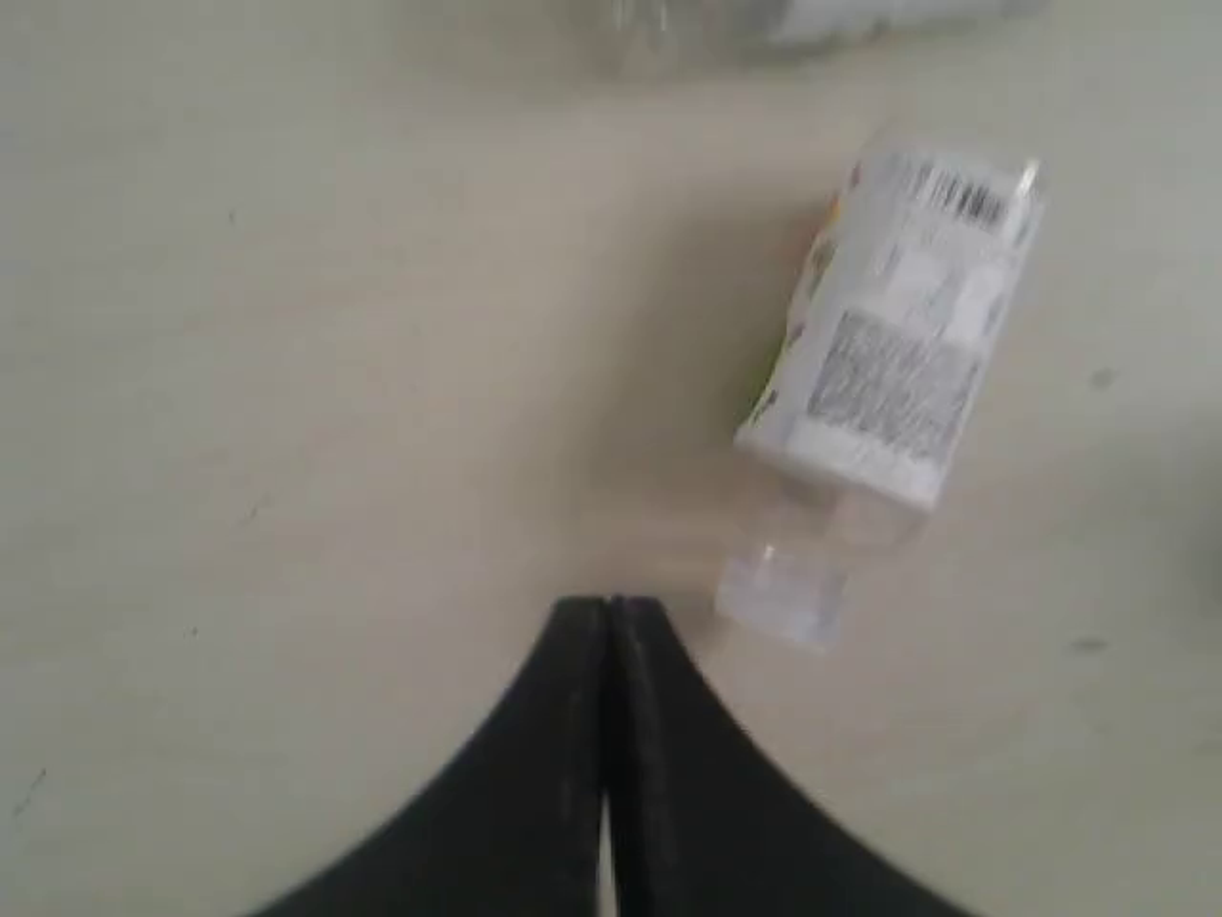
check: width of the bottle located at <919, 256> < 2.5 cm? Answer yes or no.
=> no
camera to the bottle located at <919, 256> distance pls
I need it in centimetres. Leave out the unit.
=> 28.9
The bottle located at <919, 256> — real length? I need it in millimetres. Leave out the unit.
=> 173
